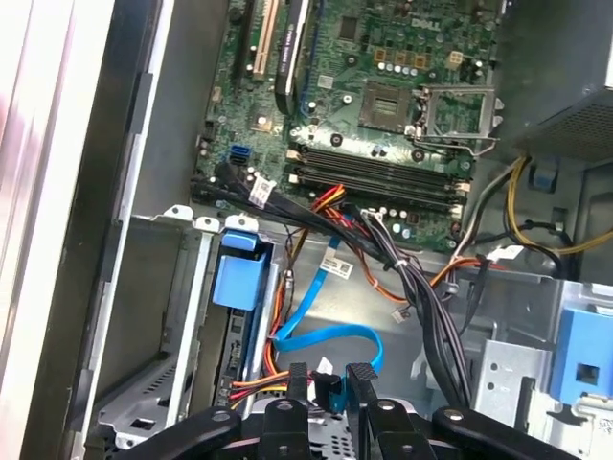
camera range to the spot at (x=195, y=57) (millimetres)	295
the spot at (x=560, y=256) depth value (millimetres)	331
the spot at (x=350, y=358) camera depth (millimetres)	355
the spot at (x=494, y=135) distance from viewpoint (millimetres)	319
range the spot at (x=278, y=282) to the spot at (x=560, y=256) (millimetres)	264
